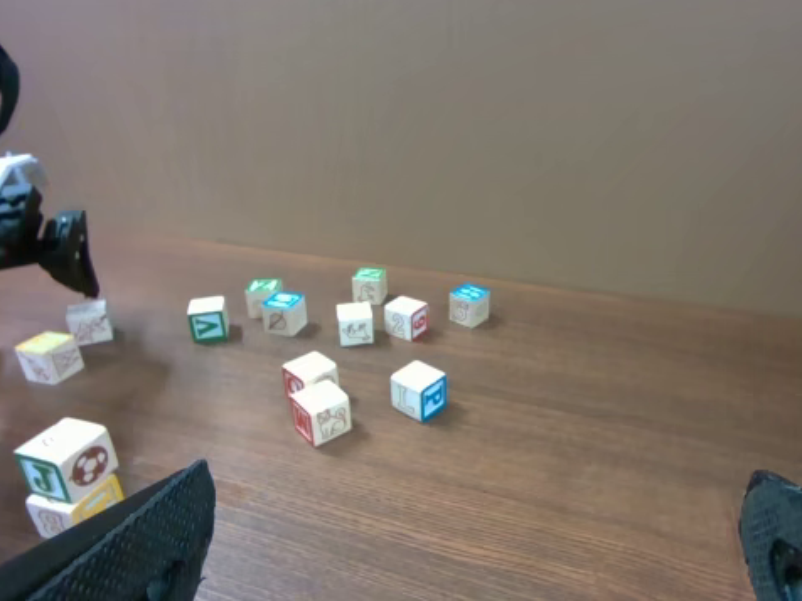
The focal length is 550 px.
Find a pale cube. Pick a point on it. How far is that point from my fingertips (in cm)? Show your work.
Where the fingertips would meet: at (477, 496), depth ~ 9.5 cm
Pale cube: at (66, 458), depth ~ 27.7 cm
Forward = object depth - fingertip depth = 27.7 - 9.5 = 18.2 cm
Right of the fingertips ~ -21.1 cm
Down from the fingertips ~ 4.9 cm
Distance = sqrt(forward**2 + right**2 + down**2) = sqrt(18.2**2 + (-21.1)**2 + 4.9**2) = 28.3 cm
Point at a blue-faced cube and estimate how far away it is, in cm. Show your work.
Location: (418, 381)
Edges: (391, 376), (445, 404)
Size in the image = sqrt((445 - 391)**2 + (404 - 376)**2) = 61 px
Actual size ~ 4.5 cm
Depth = focal length * actual size / size in the image = 550 * 4.5 / 61 = 40.6 cm
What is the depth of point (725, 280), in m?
0.586
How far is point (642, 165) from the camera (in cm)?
56.0
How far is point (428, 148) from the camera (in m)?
0.610
